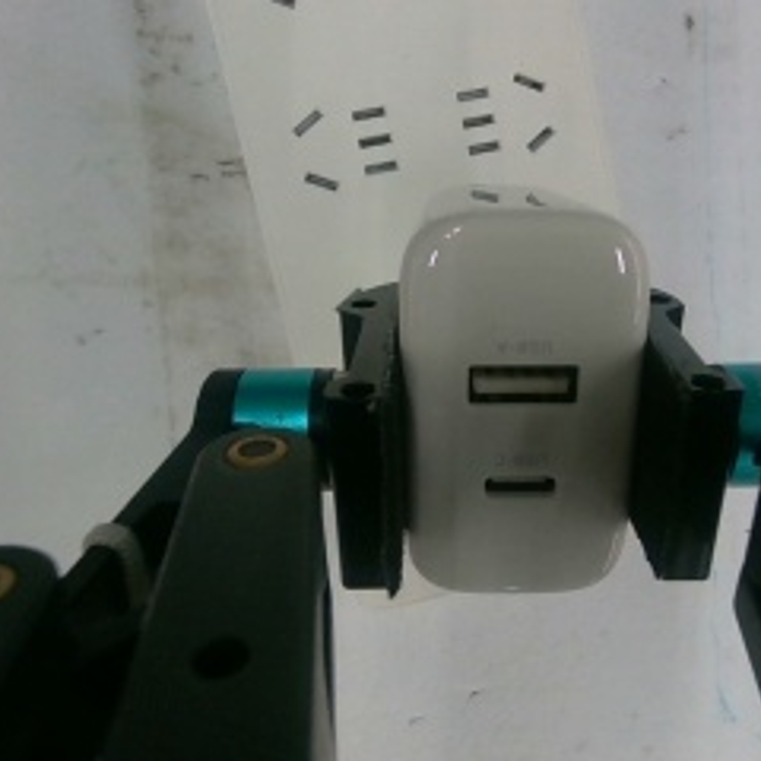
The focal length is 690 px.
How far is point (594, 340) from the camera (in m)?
0.09
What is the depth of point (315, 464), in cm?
7.2
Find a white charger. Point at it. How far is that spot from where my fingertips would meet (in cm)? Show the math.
Where the fingertips would meet: at (503, 420), depth ≈ 11.2 cm
White charger: at (521, 277), depth ≈ 8.8 cm
Forward = object depth - fingertip depth = 8.8 - 11.2 = -2.4 cm
Right of the fingertips ≈ 0.0 cm
Down from the fingertips ≈ -1.9 cm
Distance = sqrt(forward^2 + right^2 + down^2) = sqrt((-2.4)^2 + 0.0^2 + (-1.9)^2) = 3.1 cm
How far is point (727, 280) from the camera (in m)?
0.21
